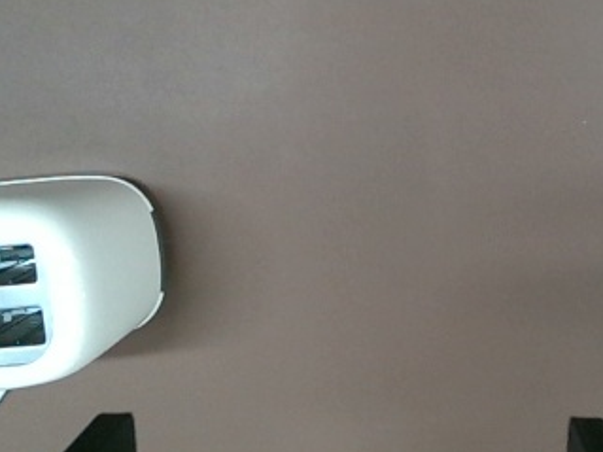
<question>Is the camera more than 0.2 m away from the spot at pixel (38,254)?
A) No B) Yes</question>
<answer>B</answer>
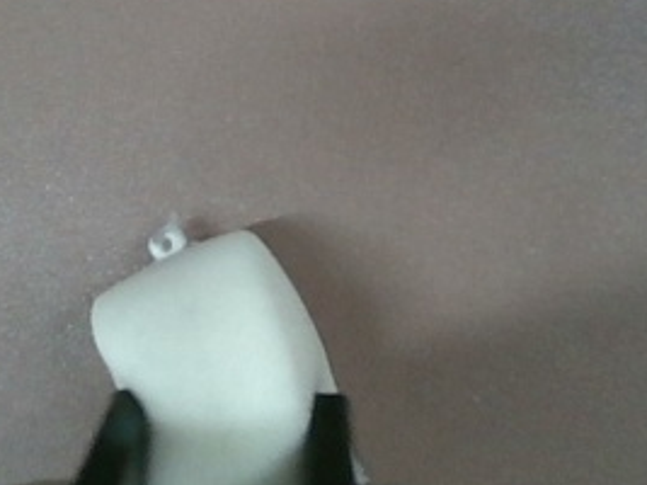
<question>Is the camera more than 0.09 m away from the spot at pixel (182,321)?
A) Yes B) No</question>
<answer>A</answer>
